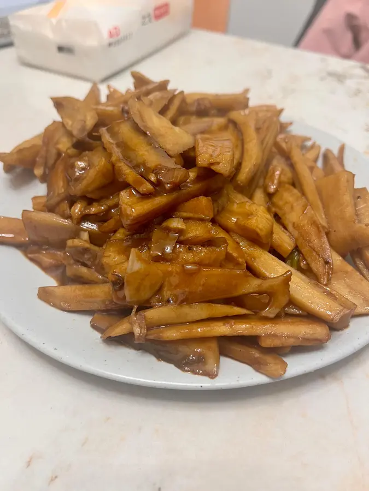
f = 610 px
Is the glazed food piece at 243,329 at a shallower depth than pixel 31,267? Answer yes or no.
Answer:
Yes.
Depth to pixel 169,170, please.
Answer:
12.7in.
At what distance from the camera does pixel 165,338 appear?
Answer:
11.7in.
Along the viewing direction, how far away is pixel 113,205?
Answer:
13.7in.
